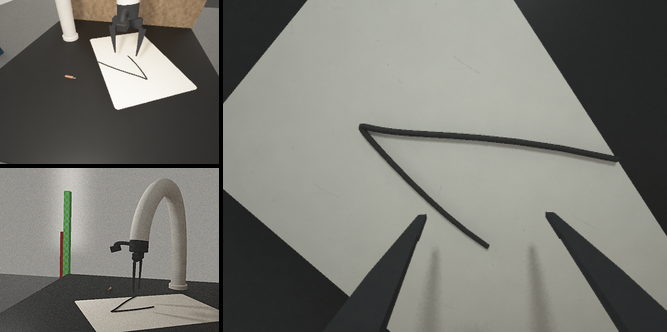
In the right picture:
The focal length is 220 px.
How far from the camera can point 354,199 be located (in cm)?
23.6

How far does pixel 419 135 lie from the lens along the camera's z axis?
199 millimetres

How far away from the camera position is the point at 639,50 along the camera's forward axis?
15.4cm

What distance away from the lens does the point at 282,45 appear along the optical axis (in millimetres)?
201

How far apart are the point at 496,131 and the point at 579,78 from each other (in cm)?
8.0

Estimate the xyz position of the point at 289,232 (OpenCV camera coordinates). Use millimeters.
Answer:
(-167, 74, 261)

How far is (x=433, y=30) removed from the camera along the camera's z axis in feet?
0.58

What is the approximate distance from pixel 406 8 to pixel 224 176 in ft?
0.81

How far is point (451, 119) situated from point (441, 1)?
3.55 inches

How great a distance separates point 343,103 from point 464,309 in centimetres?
26.0

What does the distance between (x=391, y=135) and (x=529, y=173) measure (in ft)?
0.44

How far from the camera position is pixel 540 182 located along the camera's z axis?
19.8 cm

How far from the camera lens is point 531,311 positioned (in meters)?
0.24

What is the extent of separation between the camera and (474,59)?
0.581 ft

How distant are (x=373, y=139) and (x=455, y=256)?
148 millimetres

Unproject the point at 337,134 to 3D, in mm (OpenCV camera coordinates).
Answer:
(-99, -30, 217)

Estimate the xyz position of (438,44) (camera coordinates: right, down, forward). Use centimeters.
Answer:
(-0.4, -9.9, 17.9)

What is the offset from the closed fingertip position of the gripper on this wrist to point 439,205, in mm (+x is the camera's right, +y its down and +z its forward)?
(-34, 4, 64)

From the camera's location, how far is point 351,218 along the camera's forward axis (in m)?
0.24
